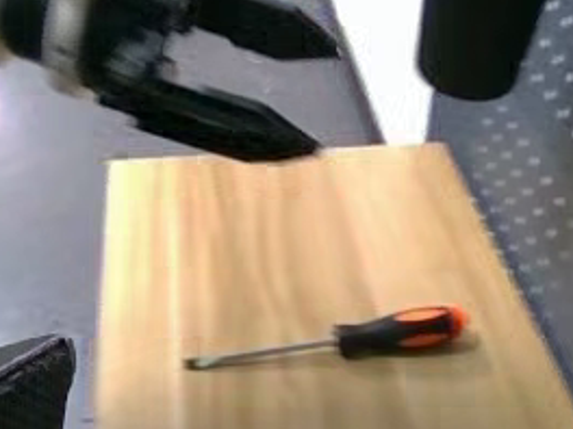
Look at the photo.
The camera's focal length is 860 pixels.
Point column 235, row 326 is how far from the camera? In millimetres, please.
568 millimetres
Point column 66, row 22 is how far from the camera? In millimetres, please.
355 millimetres
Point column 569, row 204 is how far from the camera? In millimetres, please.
534 millimetres
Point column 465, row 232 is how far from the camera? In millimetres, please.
658 millimetres
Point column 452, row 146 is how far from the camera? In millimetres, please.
760 millimetres
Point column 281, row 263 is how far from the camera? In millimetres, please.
621 millimetres
